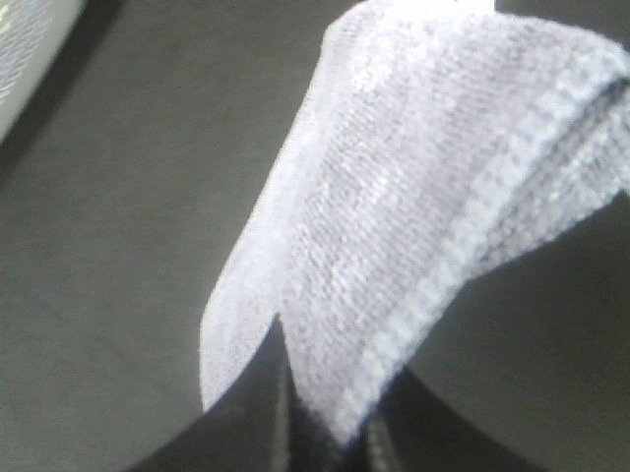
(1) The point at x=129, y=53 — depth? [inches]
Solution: The point at x=129, y=53 sits about 19 inches away.
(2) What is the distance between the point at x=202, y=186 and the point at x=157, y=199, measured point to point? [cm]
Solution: Roughly 4 centimetres.
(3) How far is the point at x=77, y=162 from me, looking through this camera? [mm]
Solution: 472 millimetres.
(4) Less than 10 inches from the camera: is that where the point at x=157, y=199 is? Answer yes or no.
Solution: no
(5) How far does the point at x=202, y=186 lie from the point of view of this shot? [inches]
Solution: Its depth is about 17 inches.
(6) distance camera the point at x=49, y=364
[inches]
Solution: About 17 inches from the camera.
